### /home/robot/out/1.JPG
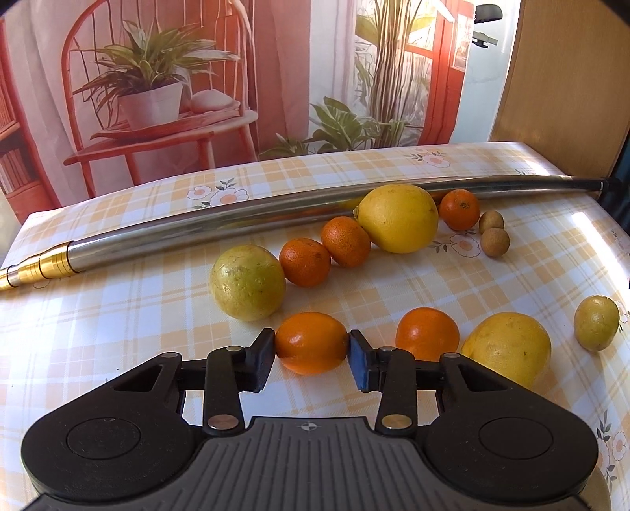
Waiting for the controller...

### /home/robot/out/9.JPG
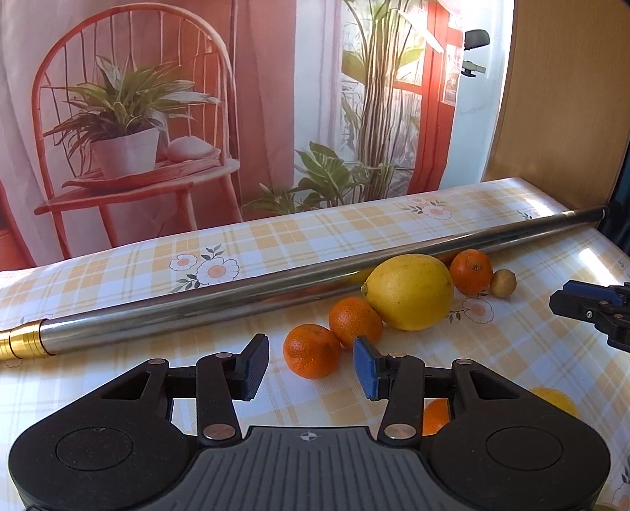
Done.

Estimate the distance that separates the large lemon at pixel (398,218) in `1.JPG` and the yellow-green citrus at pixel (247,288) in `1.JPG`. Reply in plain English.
I get 11.2 cm.

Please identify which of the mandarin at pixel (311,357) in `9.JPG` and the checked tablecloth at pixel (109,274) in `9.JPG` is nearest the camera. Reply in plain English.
Should be the mandarin.

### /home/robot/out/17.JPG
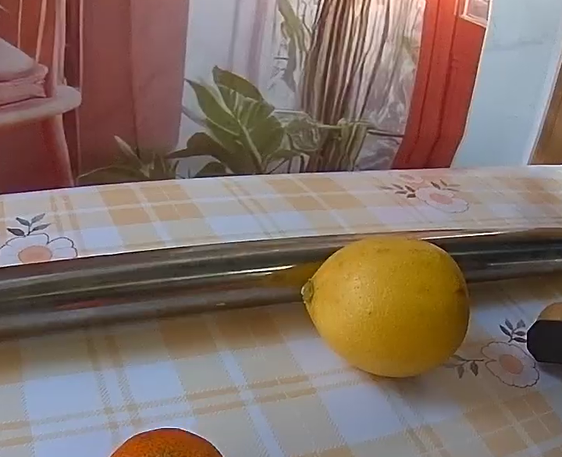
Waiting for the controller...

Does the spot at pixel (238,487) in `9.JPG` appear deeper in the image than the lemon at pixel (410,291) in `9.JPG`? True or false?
false

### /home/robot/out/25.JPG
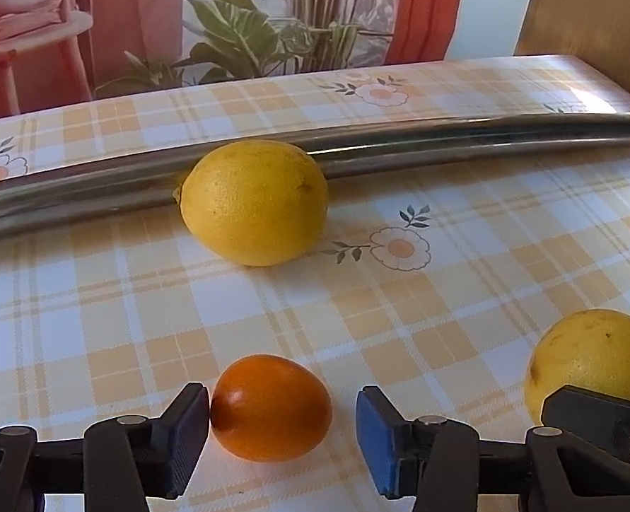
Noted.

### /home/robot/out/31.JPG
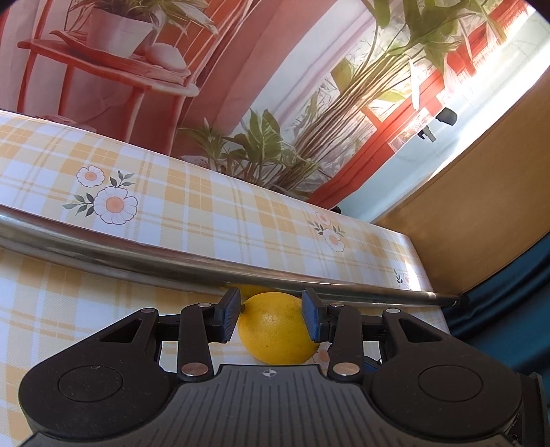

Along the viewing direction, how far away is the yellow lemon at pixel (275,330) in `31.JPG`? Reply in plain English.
The camera is 14.6 cm from the yellow lemon at pixel (275,330) in `31.JPG`.

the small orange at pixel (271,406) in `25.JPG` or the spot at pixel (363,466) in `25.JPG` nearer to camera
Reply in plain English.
That's the small orange at pixel (271,406) in `25.JPG`.

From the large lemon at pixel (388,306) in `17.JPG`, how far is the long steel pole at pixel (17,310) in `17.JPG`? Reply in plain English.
Best guess: 13.5 cm.

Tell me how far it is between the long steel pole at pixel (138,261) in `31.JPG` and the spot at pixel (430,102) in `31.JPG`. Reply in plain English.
They're about 68.4 cm apart.

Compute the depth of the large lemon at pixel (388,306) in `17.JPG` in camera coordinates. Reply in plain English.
Roughly 20.4 cm.

